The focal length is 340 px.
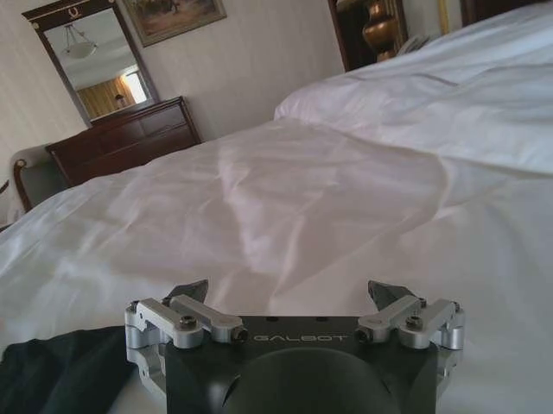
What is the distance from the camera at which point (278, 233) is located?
380 millimetres

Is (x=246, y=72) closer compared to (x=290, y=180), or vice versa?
(x=290, y=180)

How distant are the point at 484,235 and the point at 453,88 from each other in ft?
1.358

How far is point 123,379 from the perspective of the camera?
9.99 inches

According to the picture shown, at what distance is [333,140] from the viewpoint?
2.220 feet

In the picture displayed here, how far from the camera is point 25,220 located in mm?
1084

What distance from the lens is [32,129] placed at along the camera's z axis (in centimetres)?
306.1

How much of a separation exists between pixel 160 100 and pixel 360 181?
314.6cm

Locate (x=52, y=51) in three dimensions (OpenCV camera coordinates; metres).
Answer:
(-1.892, -1.354, 2.872)

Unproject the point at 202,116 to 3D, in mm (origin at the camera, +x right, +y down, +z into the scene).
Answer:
(-688, -900, 3289)

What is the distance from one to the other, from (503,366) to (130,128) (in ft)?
9.878

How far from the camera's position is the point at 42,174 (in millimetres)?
2737

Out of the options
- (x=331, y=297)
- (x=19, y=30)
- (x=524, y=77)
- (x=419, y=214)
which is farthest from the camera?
(x=19, y=30)

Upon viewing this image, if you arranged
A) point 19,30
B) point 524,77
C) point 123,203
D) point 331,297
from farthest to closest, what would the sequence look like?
point 19,30, point 123,203, point 524,77, point 331,297

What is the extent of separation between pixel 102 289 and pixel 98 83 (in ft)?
10.523

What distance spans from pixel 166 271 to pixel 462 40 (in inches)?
33.58

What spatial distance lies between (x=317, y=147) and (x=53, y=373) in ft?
1.742

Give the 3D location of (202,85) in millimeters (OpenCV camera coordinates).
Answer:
(-672, -1174, 3207)

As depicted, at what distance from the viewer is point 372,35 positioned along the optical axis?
81.98 inches

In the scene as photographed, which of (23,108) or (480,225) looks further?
(23,108)

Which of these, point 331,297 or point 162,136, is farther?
point 162,136

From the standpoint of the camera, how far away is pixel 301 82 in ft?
10.997

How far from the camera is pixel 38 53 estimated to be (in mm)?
2898
